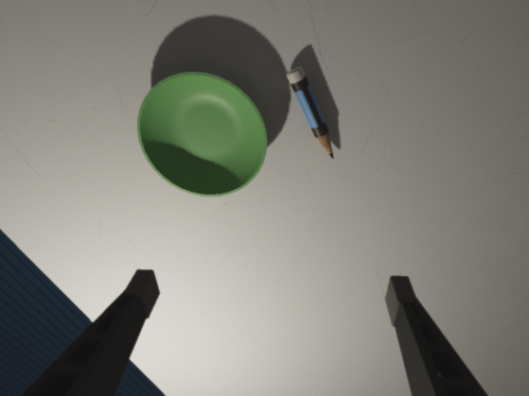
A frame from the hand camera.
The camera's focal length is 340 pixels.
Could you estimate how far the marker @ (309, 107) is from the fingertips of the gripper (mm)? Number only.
257
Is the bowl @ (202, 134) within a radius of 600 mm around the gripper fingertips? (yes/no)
yes
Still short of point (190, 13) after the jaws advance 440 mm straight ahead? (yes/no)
no
